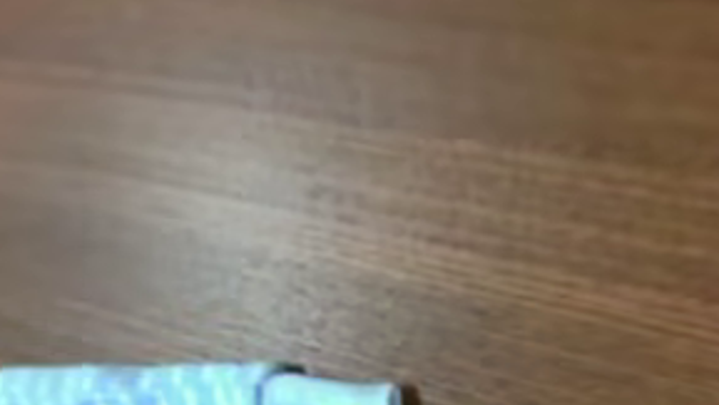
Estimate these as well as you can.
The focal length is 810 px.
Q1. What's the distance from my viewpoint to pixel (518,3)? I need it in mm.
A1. The camera is 205 mm from pixel (518,3).

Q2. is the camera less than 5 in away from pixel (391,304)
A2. No.

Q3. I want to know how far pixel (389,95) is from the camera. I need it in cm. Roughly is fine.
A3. Somewhere near 22 cm.

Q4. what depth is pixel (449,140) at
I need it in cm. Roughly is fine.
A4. It's 21 cm away.

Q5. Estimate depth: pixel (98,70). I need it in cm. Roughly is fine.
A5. Its depth is about 26 cm.

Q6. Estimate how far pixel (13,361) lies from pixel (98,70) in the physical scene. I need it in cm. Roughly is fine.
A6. Close to 10 cm.

